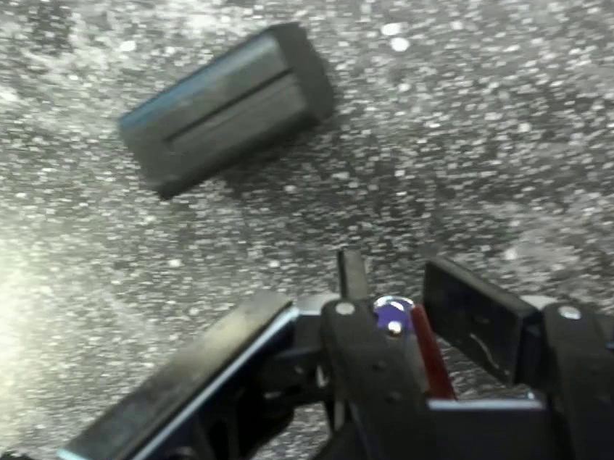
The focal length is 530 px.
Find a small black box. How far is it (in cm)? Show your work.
Position in the image: (230, 109)
Edge pixels: (133, 155), (323, 60)
Apparent size = √((323 - 133)² + (155 - 60)²) = 212 px
Physical size ≈ 9.3 cm
Depth = focal length · physical size / apparent size = 530 · 9.3 / 212 = 23.2 cm
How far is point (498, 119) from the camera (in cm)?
23.7
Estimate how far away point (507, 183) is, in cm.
24.5
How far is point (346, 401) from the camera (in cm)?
9.6
